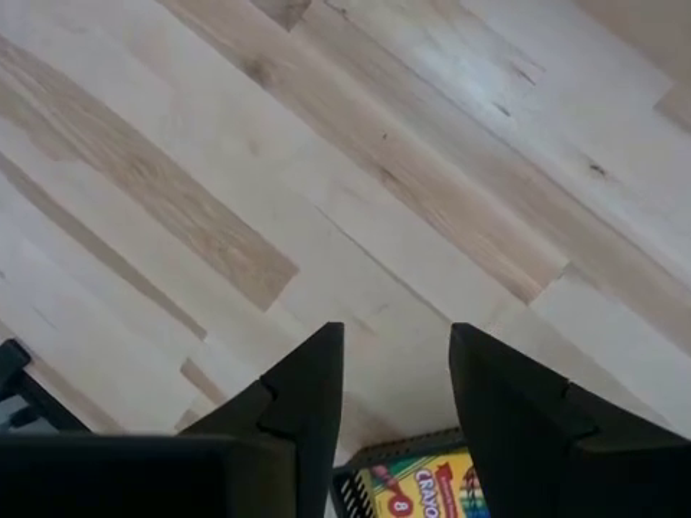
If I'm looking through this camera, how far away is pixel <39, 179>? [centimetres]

roughly 38.8 cm

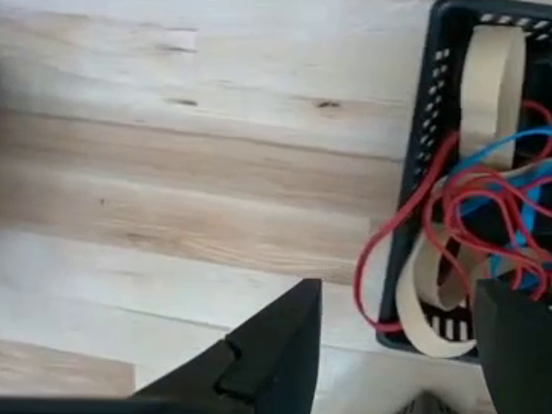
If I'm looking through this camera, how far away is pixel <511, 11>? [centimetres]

roughly 16.7 cm

